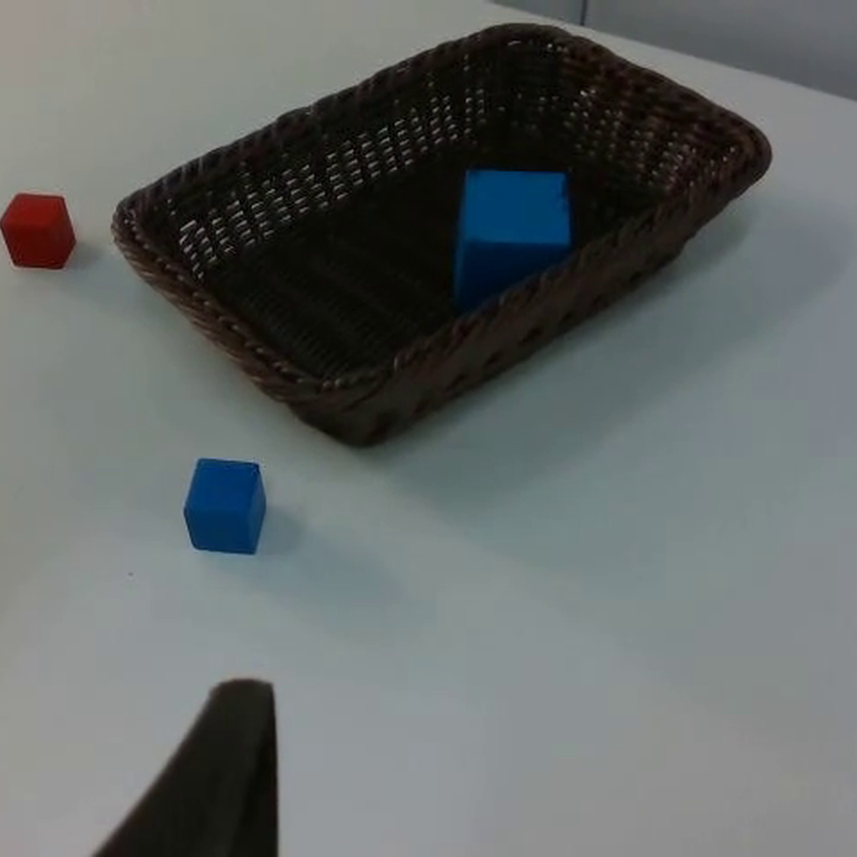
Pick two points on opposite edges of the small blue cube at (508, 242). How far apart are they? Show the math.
Physical size ≈ 5.2 cm
Opposite edges: (458, 240), (570, 245)
Apparent size = √((570 - 458)² + (245 - 240)²) = 112 px
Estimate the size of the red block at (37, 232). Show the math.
Physical size ≈ 3.9 cm
Opposite edges: (37, 195), (37, 266)
Apparent size = 266 - 195 = 71 px
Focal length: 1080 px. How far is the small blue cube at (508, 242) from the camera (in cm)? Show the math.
Distance = focal length × physical size / apparent size = 1080 × 5.2 / 112 = 50.1 cm
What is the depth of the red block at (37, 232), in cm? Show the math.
Distance = focal length × physical size / apparent size = 1080 × 3.9 / 71 = 59.3 cm
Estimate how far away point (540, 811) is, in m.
0.400
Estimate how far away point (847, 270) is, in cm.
58.0
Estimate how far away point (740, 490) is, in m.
0.490
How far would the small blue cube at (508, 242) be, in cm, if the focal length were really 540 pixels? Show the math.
Distance = focal length × physical size / apparent size = 540 × 5.2 / 112 = 25.1 cm
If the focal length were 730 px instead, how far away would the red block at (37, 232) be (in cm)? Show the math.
Distance = focal length × physical size / apparent size = 730 × 3.9 / 71 = 40.1 cm
